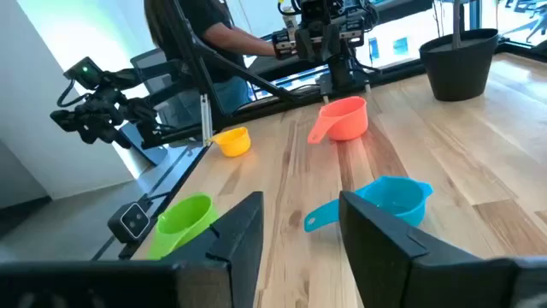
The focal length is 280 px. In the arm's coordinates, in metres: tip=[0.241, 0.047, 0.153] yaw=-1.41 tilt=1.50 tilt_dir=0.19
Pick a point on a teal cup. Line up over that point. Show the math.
Teal cup: at (389, 201)
Going straight down, the gripper lands: below the picture
Error right in the picture ~ 0.073 m
Error up in the picture ~ 0.175 m
Picture right, in the arm's axes = (cos(yaw), sin(yaw)) = (cos(-1.41), sin(-1.41)) = (0.160, -0.987)
Picture up, in the arm's axes = (-sin(yaw), cos(yaw)) = (0.987, 0.160)
Move = error right * picture right + error up * picture up = 0.073 * (0.160, -0.987) + 0.175 * (0.987, 0.160) = (0.184, -0.044) m
New position = tip + move = (0.241, 0.047) + (0.184, -0.044) = (0.425, 0.003) m
Length of the move = sqrt(0.184**2 + (-0.044)**2) = 0.189 m
Already lined up (within 0.02 m)? 0.189 >= 0.02, so no
